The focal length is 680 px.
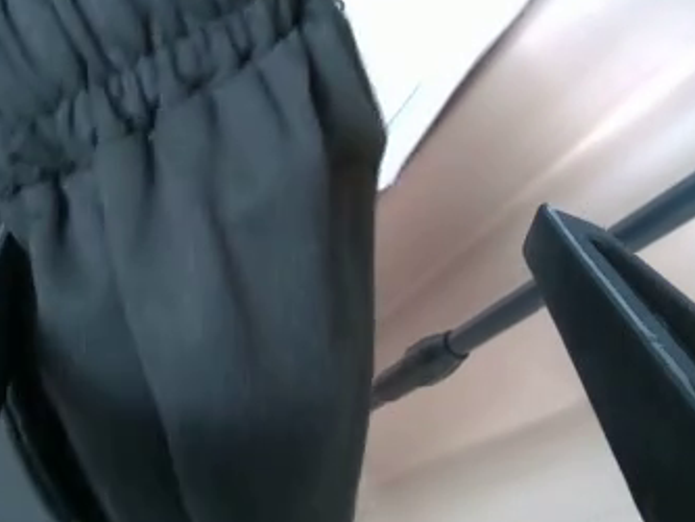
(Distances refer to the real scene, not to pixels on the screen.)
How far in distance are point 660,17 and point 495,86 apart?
0.146 meters

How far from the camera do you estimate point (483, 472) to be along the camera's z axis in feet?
2.909

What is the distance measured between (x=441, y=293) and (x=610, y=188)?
0.898ft

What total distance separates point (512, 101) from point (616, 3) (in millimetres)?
127

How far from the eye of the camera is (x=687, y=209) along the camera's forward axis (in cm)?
38.5

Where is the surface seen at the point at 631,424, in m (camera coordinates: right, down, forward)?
(0.047, 0.028, 0.123)

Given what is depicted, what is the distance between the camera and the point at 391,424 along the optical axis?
1020 mm

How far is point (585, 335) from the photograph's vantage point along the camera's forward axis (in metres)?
0.135

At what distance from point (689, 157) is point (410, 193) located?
29.7 cm

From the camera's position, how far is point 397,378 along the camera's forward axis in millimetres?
589

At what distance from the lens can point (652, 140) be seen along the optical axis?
65.1 cm

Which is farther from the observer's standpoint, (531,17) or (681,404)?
(531,17)

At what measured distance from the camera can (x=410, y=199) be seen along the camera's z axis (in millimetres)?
830

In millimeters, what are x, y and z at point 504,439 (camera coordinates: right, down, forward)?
(183, 215, 851)

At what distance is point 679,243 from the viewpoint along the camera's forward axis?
619 mm

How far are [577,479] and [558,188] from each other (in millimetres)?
311

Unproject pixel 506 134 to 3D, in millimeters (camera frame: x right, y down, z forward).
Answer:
(160, -132, 737)

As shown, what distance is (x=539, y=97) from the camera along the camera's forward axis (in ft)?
2.292

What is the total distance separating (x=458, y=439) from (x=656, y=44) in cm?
52.6
